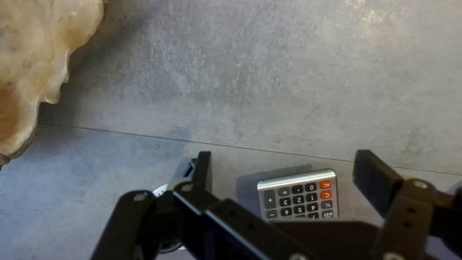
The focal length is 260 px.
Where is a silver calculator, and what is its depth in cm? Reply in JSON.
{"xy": [297, 196], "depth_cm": 32.8}
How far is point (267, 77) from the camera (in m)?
0.32
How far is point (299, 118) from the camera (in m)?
0.34
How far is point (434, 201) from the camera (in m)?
0.11
